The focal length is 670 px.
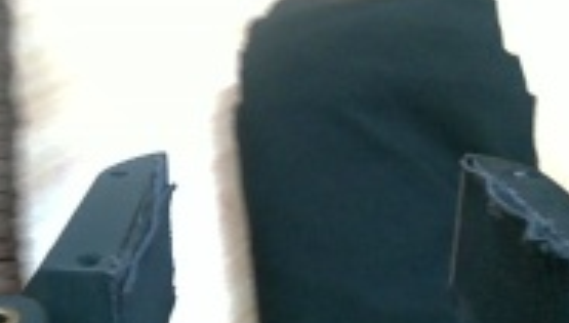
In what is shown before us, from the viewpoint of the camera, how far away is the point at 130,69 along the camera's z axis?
0.925 ft

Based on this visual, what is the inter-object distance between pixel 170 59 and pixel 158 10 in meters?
0.03

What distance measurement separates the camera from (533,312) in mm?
84

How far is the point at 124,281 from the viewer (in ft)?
0.25

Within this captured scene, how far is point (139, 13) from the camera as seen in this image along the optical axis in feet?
0.97

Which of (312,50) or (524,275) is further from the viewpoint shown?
(312,50)

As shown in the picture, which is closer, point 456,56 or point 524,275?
point 524,275

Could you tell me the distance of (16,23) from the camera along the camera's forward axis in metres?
0.28

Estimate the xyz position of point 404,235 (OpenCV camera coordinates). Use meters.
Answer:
(0.041, 0.026, 0.231)

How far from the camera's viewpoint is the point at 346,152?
0.24 meters

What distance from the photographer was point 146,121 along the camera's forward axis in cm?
27.2

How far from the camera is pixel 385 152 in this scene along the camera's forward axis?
0.794 feet

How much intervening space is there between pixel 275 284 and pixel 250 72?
8.4 cm

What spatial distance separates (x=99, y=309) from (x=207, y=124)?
0.684 ft

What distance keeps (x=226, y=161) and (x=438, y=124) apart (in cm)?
8.5

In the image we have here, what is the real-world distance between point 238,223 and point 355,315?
67 millimetres

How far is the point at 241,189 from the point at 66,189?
2.71 inches

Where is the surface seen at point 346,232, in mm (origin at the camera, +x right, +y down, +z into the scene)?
(21, 24, 229)

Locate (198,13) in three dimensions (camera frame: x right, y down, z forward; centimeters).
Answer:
(-4.0, -6.7, 30.6)

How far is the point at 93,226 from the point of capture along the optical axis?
0.276ft
